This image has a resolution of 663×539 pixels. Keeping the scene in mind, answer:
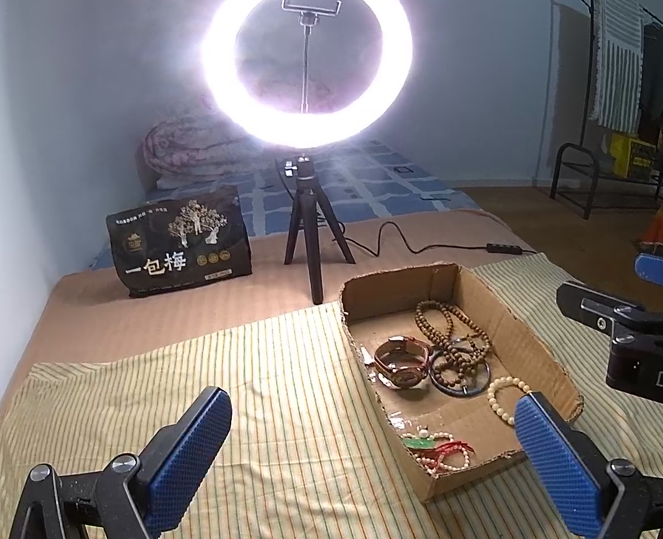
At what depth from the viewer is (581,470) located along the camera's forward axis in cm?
5.7

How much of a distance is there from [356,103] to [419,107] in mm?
1470

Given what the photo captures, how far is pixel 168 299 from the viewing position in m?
0.518

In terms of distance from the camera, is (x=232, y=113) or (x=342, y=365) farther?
(x=232, y=113)

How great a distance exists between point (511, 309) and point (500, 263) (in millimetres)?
129

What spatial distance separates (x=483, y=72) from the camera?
1.555 metres

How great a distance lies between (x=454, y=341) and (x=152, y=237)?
46.9 cm

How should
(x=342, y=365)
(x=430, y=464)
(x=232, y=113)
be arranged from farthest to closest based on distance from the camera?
(x=232, y=113), (x=342, y=365), (x=430, y=464)

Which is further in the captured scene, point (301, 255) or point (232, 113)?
point (301, 255)

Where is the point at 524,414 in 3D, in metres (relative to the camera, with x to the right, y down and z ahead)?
(0.062, 0.047, 0.092)

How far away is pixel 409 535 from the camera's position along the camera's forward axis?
0.671 ft

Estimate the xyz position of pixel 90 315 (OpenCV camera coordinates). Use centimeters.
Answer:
(-42.0, 7.0, 48.5)

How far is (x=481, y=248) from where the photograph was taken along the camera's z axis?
59.0cm

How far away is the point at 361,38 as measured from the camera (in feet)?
1.143

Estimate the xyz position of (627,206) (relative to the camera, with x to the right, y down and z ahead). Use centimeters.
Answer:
(196.5, -48.0, 165.5)

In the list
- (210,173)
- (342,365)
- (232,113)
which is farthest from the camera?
(210,173)

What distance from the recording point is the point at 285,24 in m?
0.352

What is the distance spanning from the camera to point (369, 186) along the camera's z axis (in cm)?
96.6

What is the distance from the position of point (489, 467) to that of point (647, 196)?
301.4 cm

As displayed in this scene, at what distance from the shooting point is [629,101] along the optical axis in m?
1.264

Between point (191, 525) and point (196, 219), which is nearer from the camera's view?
point (191, 525)

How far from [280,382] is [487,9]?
6.758 ft

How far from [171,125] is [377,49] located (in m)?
0.921
